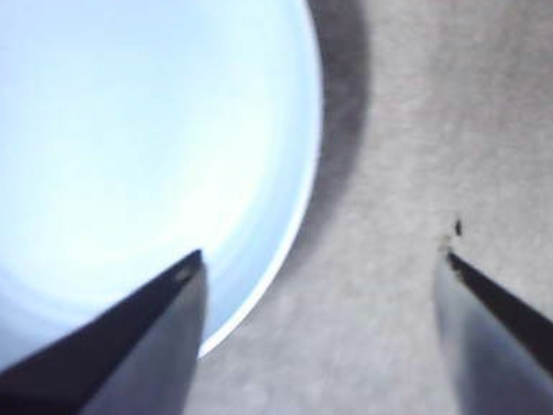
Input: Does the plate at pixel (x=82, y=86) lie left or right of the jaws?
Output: left
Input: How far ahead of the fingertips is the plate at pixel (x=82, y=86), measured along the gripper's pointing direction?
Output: 0.145 metres
